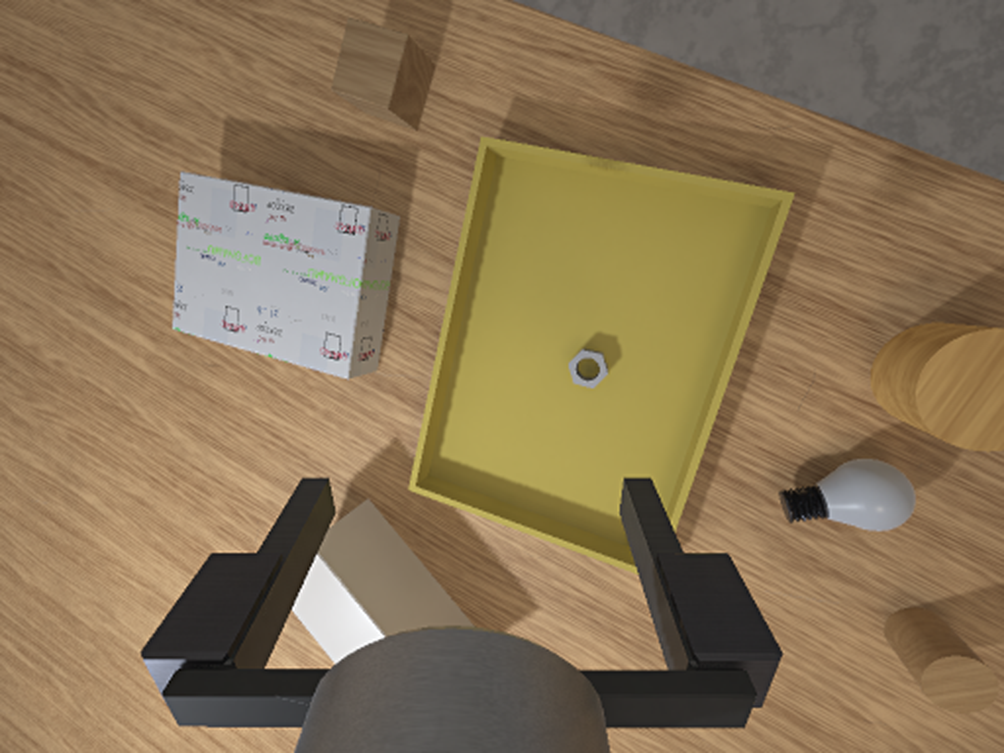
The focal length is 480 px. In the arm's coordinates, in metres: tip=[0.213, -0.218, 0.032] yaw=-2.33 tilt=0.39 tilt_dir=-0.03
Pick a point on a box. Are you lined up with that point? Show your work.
Box: at (283, 273)
Spot straight below the gripper: (543, 411)
Error right in the image ≈ -0.149 m
Error up in the image ≈ 0.082 m
Image right, in the arm's axes = (cos(yaw), sin(yaw)) = (cos(-2.33), sin(-2.33)) = (-0.688, -0.725)
Image up, in the arm's axes = (-sin(yaw), cos(yaw)) = (0.725, -0.688)
Move = error right · image right + error up · image up = -0.149 · (-0.688, -0.725) + 0.082 · (0.725, -0.688) = (0.162, 0.052) m
New position = tip + move = (0.213, -0.218) + (0.162, 0.052) = (0.375, -0.166) m
Length of the move = √(0.162² + 0.052²) = 0.170 m
Lined up (within 0.02 m)? 0.170 ≥ 0.02, so no
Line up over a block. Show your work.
Block: at (369, 587)
Spot straight below the gripper: (543, 411)
Error right in the image ≈ -0.094 m
Error up in the image ≈ -0.100 m
Image right, in the arm's axes = (cos(yaw), sin(yaw)) = (cos(-2.33), sin(-2.33)) = (-0.688, -0.725)
Image up, in the arm's axes = (-sin(yaw), cos(yaw)) = (0.725, -0.688)
Move = error right · image right + error up · image up = -0.094 · (-0.688, -0.725) + (-0.100) · (0.725, -0.688) = (-0.008, 0.137) m
New position = tip + move = (0.213, -0.218) + (-0.008, 0.137) = (0.205, -0.081) m
Length of the move = √((-0.008)² + 0.137²) = 0.137 m
Lined up before the move (within 0.02 m)? 0.137 ≥ 0.02, so no
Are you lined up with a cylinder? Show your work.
Cylinder: at (946, 383)
Spot straight below the gripper: (543, 411)
Error right in the image ≈ 0.173 m
Error up in the image ≈ 0.031 m
Image right, in the arm's axes = (cos(yaw), sin(yaw)) = (cos(-2.33), sin(-2.33)) = (-0.688, -0.725)
Image up, in the arm's axes = (-sin(yaw), cos(yaw)) = (0.725, -0.688)
Move = error right · image right + error up · image up = 0.173 · (-0.688, -0.725) + 0.031 · (0.725, -0.688) = (-0.097, -0.147) m
New position = tip + move = (0.213, -0.218) + (-0.097, -0.147) = (0.116, -0.365) m
Length of the move = √((-0.097)² + (-0.147)²) = 0.176 m
Lined up (within 0.02 m)? 0.176 ≥ 0.02, so no
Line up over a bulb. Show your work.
Bulb: at (855, 497)
Spot straight below the gripper: (543, 411)
Error right in the image ≈ 0.152 m
Error up in the image ≈ -0.025 m
Image right, in the arm's axes = (cos(yaw), sin(yaw)) = (cos(-2.33), sin(-2.33)) = (-0.688, -0.725)
Image up, in the arm's axes = (-sin(yaw), cos(yaw)) = (0.725, -0.688)
Move = error right · image right + error up · image up = 0.152 · (-0.688, -0.725) + (-0.025) · (0.725, -0.688) = (-0.123, -0.093) m
New position = tip + move = (0.213, -0.218) + (-0.123, -0.093) = (0.090, -0.311) m
Length of the move = √((-0.123)² + (-0.093)²) = 0.154 m
Lined up before the move (within 0.02 m)? 0.154 ≥ 0.02, so no
